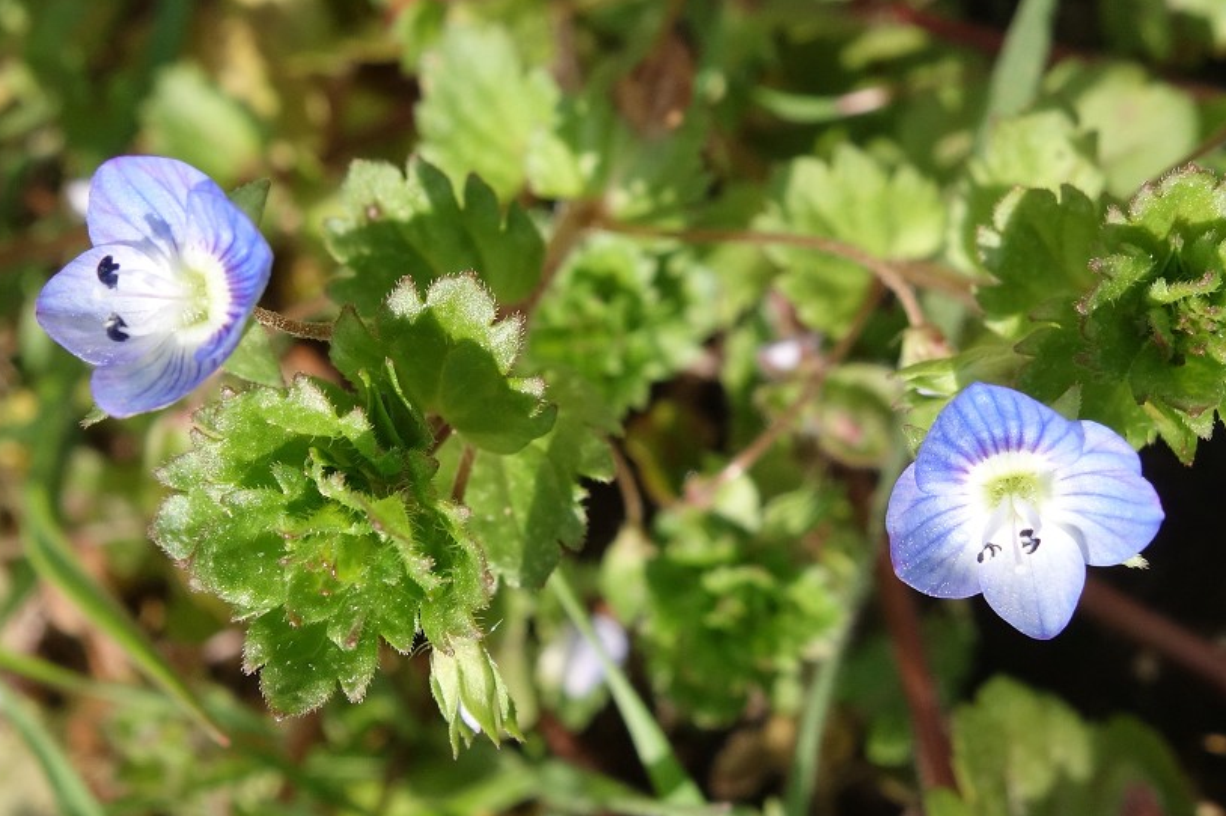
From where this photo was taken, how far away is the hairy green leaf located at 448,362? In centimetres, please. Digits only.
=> 7.1
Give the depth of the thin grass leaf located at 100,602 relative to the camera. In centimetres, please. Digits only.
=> 9.6
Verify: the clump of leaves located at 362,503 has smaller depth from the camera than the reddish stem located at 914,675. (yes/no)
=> yes
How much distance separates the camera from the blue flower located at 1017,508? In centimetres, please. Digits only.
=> 7.2
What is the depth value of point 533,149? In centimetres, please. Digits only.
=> 9.2
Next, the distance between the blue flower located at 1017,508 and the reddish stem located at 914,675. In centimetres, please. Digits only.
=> 2.7
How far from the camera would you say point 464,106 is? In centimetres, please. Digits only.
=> 9.6
